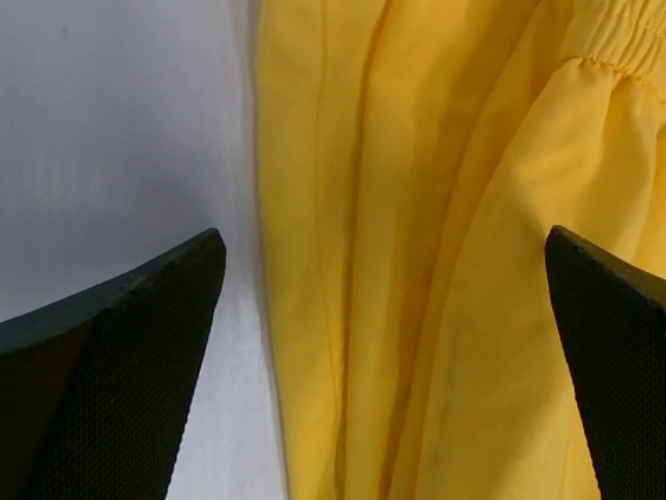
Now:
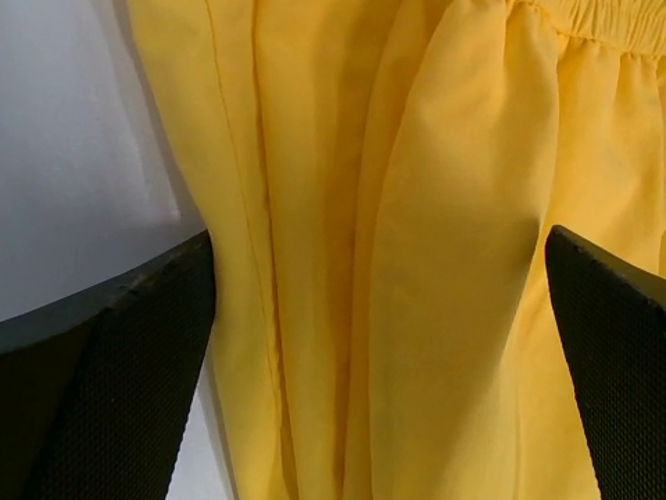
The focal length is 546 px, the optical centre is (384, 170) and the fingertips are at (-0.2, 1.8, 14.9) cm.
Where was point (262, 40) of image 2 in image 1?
[373, 82]
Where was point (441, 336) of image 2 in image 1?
[500, 383]
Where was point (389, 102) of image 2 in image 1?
[484, 151]
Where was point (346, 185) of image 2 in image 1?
[432, 222]
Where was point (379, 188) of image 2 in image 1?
[464, 232]
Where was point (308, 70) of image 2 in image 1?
[411, 111]
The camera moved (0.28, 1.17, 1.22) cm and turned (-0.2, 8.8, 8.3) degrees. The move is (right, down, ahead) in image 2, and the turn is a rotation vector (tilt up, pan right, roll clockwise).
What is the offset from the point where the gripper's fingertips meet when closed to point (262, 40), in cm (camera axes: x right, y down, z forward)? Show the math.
Same point in image 1: (373, 82)
Lens distortion: small
With the camera's turn undone = (373, 82) rotated by (0.2, -8.8, -8.3) degrees = (275, 87)
Disparity in y = 87 − 40 = 47 px
Pixels from centre = 87 − 170 = -83 px
Depth = (focal length × move down − pixels from centre × move ahead) / disparity = (546 × 1.17 − (-83) × 1.22) / 47 = (638.82 − (-101.26)) / 47 = 740.08 / 47 = 15.7 cm
Right of the camera = (x − centre x) × depth / focal length = (262 − 384) × 15.7 / 546 = -3.5 cm
Down from the camera = (y − centre y) × depth / focal length = (40 − 170) × 15.7 / 546 = -3.7 cm
Offset = (right, down, depth) − fingertips = (-3.5, -3.7, 15.7) − (-0.2, 1.8, 14.9) = (-3.3, -5.5, 0.8) cm
Is that point where the fingertips would close? no
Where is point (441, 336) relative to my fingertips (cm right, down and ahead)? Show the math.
Same point in image 1: (500, 383)
Lens distortion: small
With the camera's turn undone = (500, 383) rotated by (0.2, -8.8, -8.3) degrees = (443, 363)
Disparity in y = 363 − 336 = 27 px
Pixels from centre = 363 − 170 = 193 px
Depth = (focal length × move down − pixels from centre × move ahead) / disparity = (546 × 1.17 − 193 × 1.22) / 27 = (638.82 − 235.46) / 27 = 403.36 / 27 = 14.9 cm
Right of the camera = (x − centre x) × depth / focal length = (441 − 384) × 14.9 / 546 = 1.6 cm
Down from the camera = (y − centre y) × depth / focal length = (336 − 170) × 14.9 / 546 = 4.5 cm
Offset = (right, down, depth) − fingertips = (1.6, 4.5, 14.9) − (-0.2, 1.8, 14.9) = (1.8, 2.7, 0.0) cm
Is that point where the fingertips would close? no
